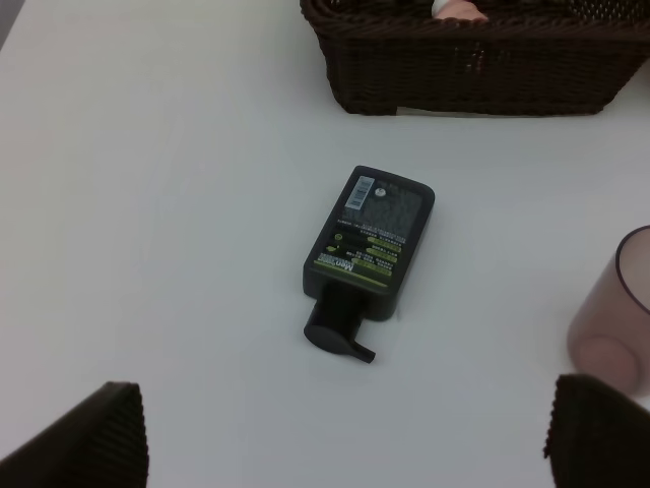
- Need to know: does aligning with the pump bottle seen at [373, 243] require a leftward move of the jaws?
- no
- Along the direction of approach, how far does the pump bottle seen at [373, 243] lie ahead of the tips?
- 27.5 cm
